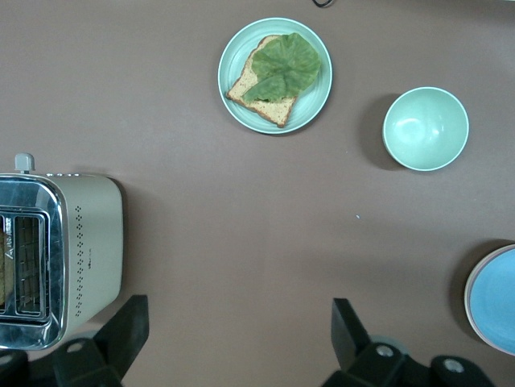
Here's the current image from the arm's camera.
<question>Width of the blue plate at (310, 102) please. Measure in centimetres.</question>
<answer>19.9</answer>
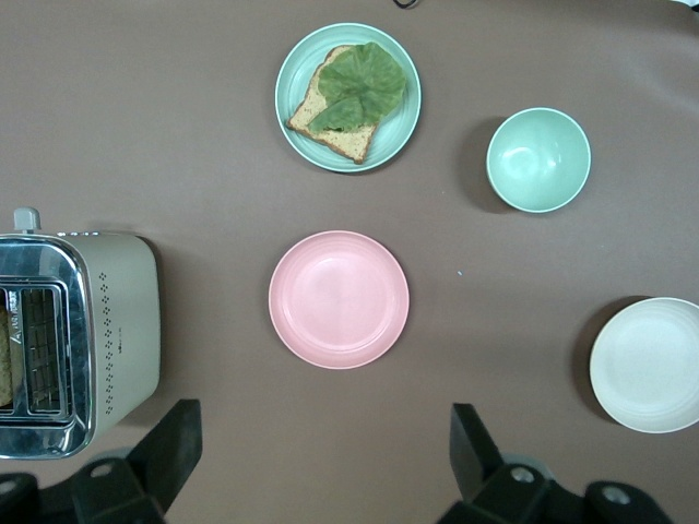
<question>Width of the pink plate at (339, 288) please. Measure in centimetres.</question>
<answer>20.0</answer>
